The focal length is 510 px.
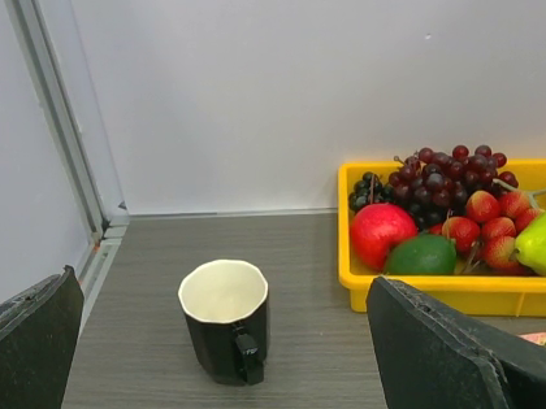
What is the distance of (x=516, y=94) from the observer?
2.193 feet

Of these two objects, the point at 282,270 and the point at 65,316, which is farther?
the point at 282,270

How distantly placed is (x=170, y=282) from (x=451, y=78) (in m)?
0.438

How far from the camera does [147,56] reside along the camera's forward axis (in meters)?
0.658

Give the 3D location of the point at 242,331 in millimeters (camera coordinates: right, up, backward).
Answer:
(-27, -113, -446)

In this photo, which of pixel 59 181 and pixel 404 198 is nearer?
pixel 404 198

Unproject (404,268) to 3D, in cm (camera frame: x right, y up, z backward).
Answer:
(14.0, -6.9, -55.2)

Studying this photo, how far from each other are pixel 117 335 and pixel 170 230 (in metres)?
0.202

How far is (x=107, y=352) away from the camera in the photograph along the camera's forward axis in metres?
0.552

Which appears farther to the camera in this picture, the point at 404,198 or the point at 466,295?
the point at 404,198

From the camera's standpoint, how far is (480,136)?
27.62 inches

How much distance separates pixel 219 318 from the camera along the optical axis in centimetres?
50.8

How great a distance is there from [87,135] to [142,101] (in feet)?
0.325

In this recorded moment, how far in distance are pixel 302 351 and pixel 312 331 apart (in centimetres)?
2.9

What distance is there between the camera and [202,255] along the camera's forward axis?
68.4cm

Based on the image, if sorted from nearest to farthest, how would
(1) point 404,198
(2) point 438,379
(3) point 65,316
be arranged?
1. (2) point 438,379
2. (3) point 65,316
3. (1) point 404,198

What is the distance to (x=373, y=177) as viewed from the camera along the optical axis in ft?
2.310

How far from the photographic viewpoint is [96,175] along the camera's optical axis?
751 millimetres

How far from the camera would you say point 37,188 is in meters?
0.639

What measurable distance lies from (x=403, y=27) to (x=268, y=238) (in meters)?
0.313

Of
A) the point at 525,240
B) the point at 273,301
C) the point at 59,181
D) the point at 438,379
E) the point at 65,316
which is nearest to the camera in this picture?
the point at 438,379

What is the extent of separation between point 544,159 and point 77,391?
648 millimetres

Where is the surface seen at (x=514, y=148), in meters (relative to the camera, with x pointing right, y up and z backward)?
(0.323, 0.074, -0.709)
